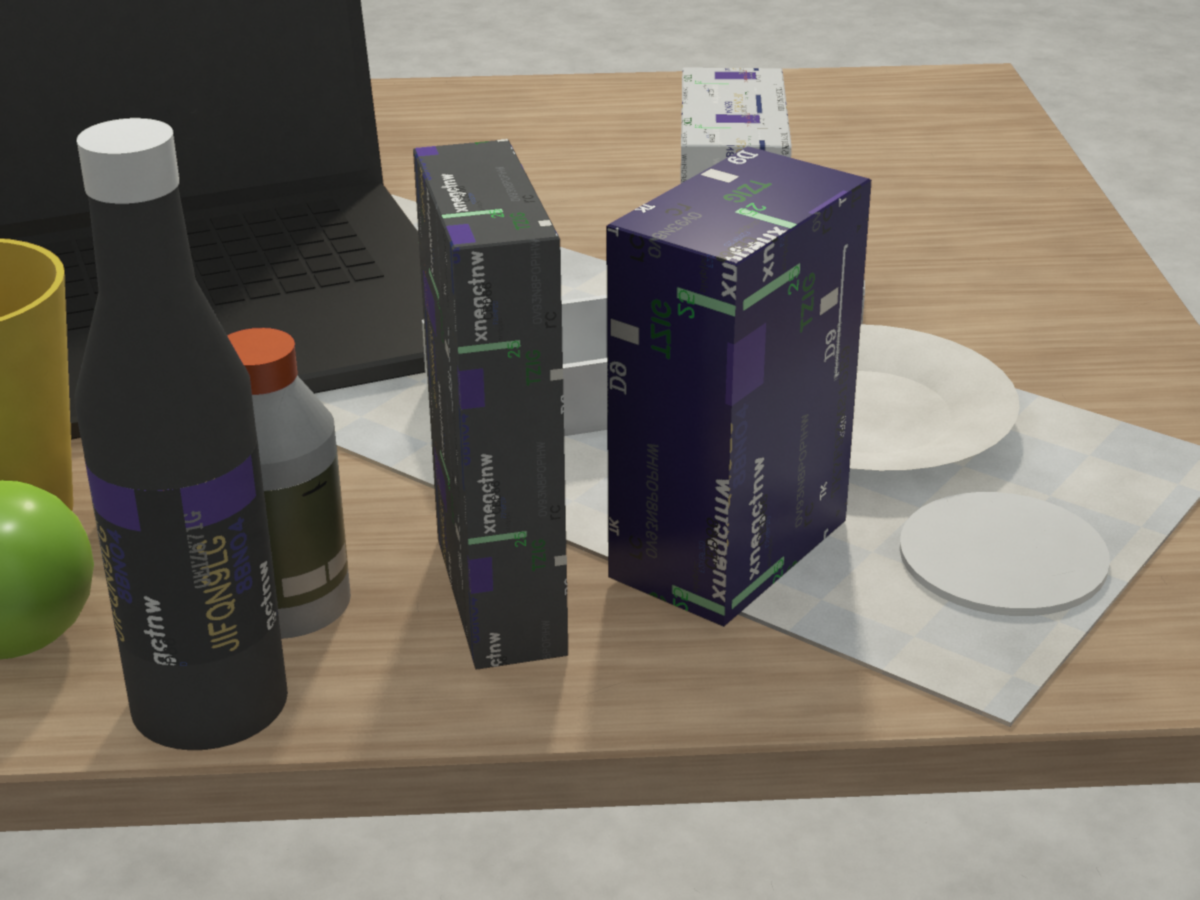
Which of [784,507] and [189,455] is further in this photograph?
[784,507]

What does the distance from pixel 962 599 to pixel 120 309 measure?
0.357 m

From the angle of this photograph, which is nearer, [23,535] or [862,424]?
[23,535]

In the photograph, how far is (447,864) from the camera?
4.849 feet

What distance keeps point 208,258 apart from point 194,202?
0.072 m

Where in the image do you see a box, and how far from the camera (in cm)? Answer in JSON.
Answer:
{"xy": [495, 397], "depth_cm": 66.1}

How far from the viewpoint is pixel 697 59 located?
3116mm

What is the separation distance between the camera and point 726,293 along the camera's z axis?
0.665 meters

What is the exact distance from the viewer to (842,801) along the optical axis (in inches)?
60.56

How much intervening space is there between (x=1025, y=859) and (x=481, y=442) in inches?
37.67

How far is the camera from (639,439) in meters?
0.724

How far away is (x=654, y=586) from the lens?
0.755 meters

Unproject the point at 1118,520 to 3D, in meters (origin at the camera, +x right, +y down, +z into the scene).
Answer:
(0.228, 0.031, 0.806)

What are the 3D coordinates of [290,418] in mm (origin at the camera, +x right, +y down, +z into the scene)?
(-119, -12, 702)

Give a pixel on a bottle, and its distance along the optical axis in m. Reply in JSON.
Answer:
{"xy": [173, 463], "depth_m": 0.618}

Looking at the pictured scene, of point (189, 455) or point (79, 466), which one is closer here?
point (189, 455)

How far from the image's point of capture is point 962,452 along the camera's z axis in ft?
2.723

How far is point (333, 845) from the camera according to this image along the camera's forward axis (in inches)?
58.95

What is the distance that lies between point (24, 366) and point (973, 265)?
1.748ft
